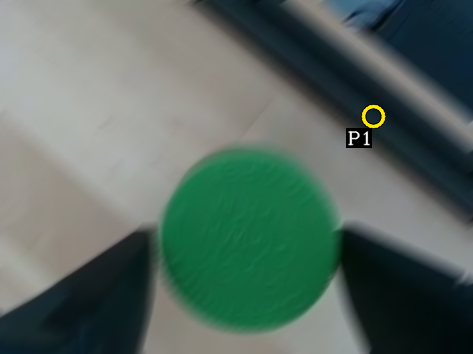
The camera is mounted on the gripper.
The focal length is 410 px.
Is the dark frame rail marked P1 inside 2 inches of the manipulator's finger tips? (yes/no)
No.
